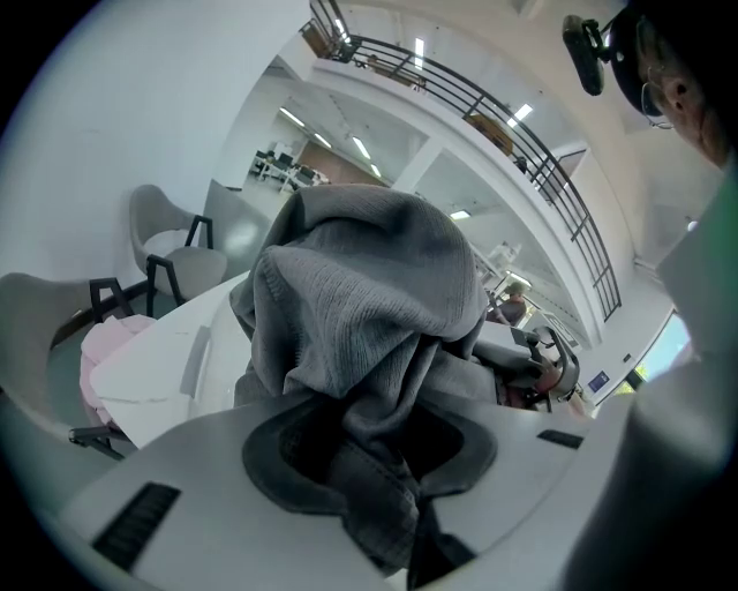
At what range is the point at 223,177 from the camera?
8.879ft

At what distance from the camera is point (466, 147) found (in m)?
1.672

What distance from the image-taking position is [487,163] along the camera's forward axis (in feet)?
5.553

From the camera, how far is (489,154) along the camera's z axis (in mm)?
1587
